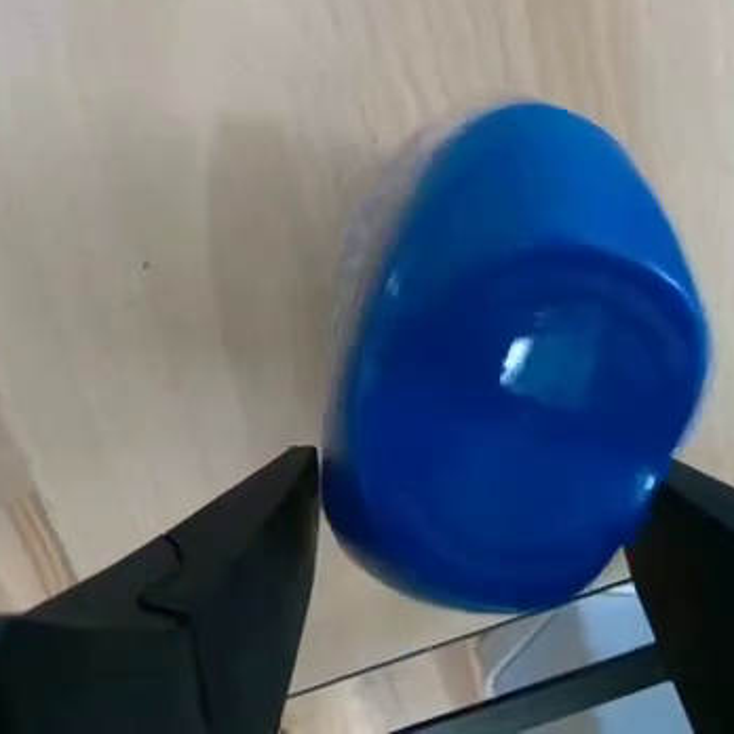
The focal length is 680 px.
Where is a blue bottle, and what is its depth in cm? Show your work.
Position in the image: (522, 374)
Edges: (356, 312), (693, 413)
Size in the image = sqrt((693 - 356)^2 + (413 - 312)^2) = 352 px
Real size: about 4.2 cm
Distance = focal length * real size / size in the image = 680 * 4.2 / 352 = 8.1 cm
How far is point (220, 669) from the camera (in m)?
0.065
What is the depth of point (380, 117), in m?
0.148
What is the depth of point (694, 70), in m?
0.155
